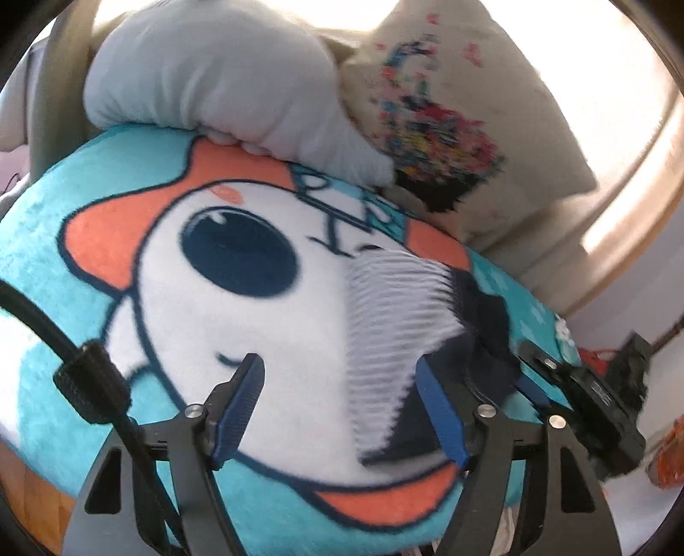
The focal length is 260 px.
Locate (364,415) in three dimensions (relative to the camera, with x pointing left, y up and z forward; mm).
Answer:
(-15, -78, 147)

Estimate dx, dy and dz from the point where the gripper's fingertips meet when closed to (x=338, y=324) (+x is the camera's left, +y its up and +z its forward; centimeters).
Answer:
(0.1, 0.8, 6.2)

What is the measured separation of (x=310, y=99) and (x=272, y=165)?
0.303 feet

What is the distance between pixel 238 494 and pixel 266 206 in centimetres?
22.9

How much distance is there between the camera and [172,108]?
0.622 feet

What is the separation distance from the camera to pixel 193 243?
0.558ft

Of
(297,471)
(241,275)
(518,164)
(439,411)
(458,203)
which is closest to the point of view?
(439,411)

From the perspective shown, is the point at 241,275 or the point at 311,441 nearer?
the point at 311,441

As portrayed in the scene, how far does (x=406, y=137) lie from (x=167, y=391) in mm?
316

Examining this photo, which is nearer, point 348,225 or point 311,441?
point 311,441

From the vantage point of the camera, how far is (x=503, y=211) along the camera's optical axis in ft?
1.021

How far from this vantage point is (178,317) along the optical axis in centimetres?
13.6

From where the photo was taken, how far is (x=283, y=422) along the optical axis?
133 mm

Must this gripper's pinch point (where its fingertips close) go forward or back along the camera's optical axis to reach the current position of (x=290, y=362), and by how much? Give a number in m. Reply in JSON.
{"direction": "forward", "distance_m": 0.027}

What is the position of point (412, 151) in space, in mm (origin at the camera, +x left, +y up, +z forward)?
(-84, 158, 268)

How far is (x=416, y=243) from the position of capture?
0.319 metres

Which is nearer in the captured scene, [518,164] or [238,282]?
[238,282]

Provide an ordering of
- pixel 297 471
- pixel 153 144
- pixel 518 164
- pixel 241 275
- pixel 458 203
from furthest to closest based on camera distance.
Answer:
pixel 458 203, pixel 518 164, pixel 153 144, pixel 241 275, pixel 297 471

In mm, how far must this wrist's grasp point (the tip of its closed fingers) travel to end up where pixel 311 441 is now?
57

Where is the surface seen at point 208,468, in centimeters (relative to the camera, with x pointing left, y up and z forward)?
(3.6, -4.9, 5.2)

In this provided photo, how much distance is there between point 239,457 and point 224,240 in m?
0.152

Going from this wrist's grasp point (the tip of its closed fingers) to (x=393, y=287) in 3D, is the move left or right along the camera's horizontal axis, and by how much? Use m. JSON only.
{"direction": "right", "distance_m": 0.038}

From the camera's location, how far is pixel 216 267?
0.558ft

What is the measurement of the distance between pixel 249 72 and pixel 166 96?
0.311 ft

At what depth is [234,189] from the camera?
226mm

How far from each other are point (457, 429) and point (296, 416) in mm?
100

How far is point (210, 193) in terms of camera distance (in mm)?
209
